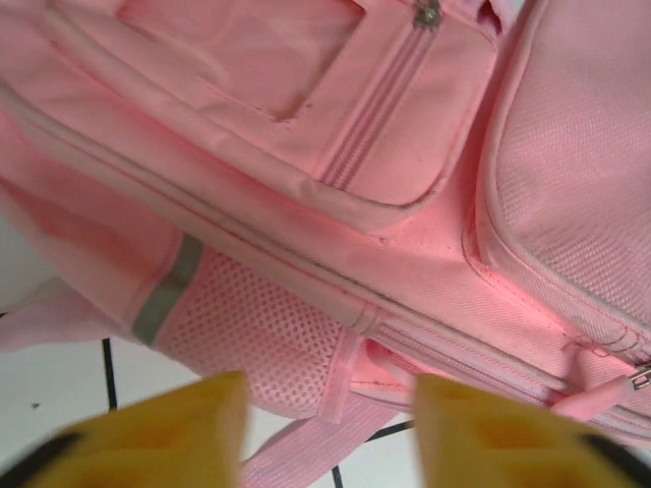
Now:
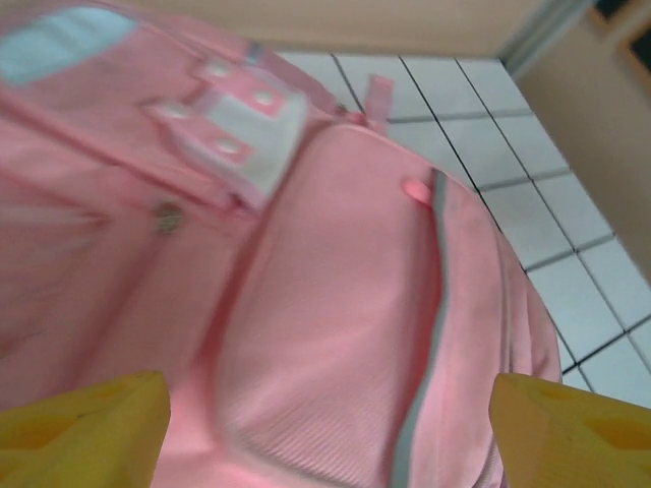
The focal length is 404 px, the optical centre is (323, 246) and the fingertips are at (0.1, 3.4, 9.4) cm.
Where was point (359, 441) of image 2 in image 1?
[637, 275]
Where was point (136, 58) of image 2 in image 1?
out of view
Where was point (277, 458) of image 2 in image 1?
[552, 270]
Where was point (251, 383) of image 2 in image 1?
[519, 196]
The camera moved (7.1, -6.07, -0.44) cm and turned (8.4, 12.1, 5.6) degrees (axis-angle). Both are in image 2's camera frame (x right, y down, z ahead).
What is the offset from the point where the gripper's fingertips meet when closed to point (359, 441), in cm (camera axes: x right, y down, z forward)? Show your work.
Match in image 1: (637, 275)
Lens distortion: small
With the camera's turn undone = (637, 275) rotated by (-8.4, -12.1, -5.6) degrees = (525, 304)
Disparity in x = 525 − 359 = 166 px
Pixels from centre = 525 − 323 = 202 px
Depth = (focal length × move right − pixels from centre × move ahead) / disparity = (404 × 7.1 − 202 × (-0.44)) / 166 = (2868.4 − (-88.88)) / 166 = 2957.28 / 166 = 17.8 cm
Right of the camera = (x − centre x) × depth / focal length = (359 − 323) × 17.8 / 404 = 1.6 cm
Down from the camera = (y − centre y) × depth / focal length = (441 − 246) × 17.8 / 404 = 8.6 cm
From the fingertips = (right, down, depth) − fingertips = (1.6, 8.6, 17.8) − (0.1, 3.4, 9.4) = (1.5, 5.2, 8.4) cm
Between the fingers? no
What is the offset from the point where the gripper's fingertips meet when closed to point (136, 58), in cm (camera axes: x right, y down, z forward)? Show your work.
Match in image 1: out of view, so can't triangulate
Depth ≈ 24.1 cm
Right of the camera ≈ -11.3 cm
Down from the camera ≈ -11.4 cm
From the fingertips = (right, down, depth) − fingertips = (-11.3, -11.4, 24.1) − (0.1, 3.4, 9.4) = (-11.4, -14.8, 14.7) cm
Between the fingers? no
